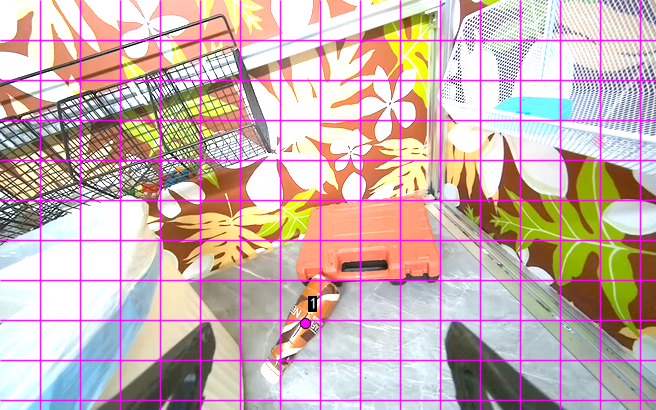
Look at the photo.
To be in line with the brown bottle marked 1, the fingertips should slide 0.033m left.
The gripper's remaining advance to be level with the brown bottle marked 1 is 0.187m.
